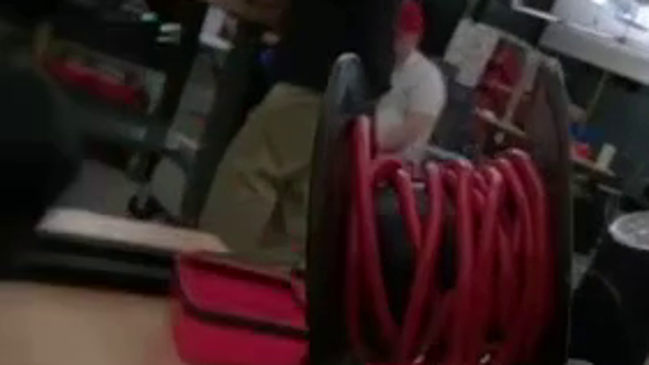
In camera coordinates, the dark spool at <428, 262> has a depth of 11 centimeters.
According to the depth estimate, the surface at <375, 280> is 11 centimeters from the camera.
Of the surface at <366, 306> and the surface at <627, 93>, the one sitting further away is the surface at <627, 93>.
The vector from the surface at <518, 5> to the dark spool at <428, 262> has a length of 567 centimeters.
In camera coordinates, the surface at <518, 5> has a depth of 544 centimeters.
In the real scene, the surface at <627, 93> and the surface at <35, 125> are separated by 541 centimeters, point to point.
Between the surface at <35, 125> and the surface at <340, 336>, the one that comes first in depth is the surface at <340, 336>.
